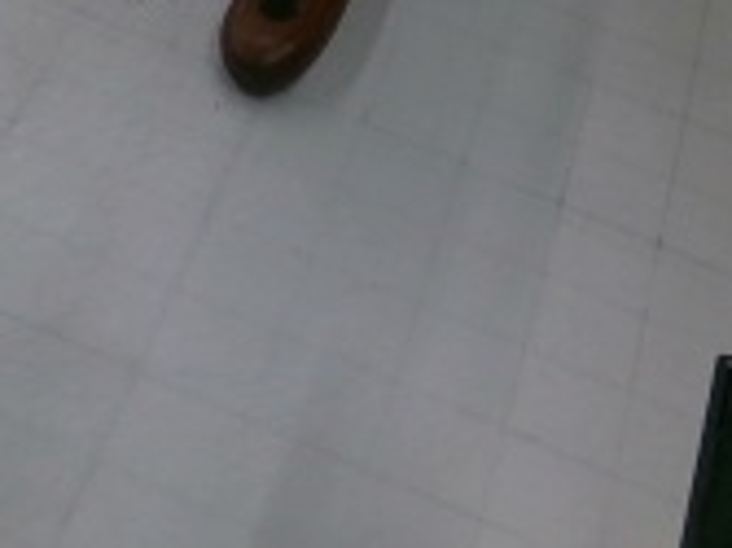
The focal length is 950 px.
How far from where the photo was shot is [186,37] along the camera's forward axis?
0.225 meters

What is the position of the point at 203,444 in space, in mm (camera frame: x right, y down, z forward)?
(-31, 32, 177)

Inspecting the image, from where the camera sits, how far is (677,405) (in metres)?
0.214

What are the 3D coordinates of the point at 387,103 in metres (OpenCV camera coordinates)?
(0.004, -0.040, 0.232)

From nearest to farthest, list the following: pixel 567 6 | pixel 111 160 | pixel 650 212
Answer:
pixel 111 160
pixel 650 212
pixel 567 6

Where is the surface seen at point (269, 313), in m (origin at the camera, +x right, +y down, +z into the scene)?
(-0.020, 0.008, 0.195)

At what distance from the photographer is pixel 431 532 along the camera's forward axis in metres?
0.183

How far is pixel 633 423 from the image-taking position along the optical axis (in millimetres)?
209

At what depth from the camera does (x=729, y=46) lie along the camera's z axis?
275 millimetres

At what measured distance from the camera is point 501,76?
246mm

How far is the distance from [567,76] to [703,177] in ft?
0.130

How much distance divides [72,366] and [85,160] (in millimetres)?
49

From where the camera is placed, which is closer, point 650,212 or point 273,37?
point 273,37

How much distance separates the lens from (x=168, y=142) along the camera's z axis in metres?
0.209

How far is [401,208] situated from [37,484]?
0.101 metres

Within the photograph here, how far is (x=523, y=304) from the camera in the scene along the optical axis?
0.215m

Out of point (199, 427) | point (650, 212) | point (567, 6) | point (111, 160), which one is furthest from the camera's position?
point (567, 6)

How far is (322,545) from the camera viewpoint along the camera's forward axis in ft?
0.575

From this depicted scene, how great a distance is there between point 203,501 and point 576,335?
0.089m

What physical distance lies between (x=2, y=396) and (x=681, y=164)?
0.551 ft

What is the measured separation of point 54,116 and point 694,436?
15.0 centimetres

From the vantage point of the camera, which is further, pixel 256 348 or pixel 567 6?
pixel 567 6

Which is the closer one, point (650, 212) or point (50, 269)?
point (50, 269)
